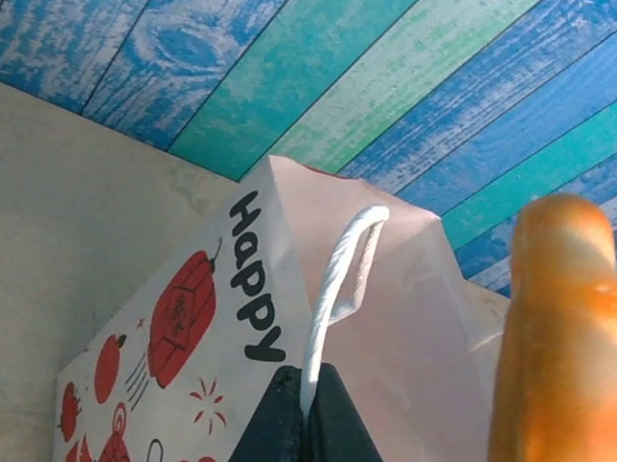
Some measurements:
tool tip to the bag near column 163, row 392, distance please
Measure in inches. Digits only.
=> 5.8
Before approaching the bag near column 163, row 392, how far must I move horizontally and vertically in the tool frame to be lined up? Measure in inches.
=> 2.4 to the left; 3.8 down
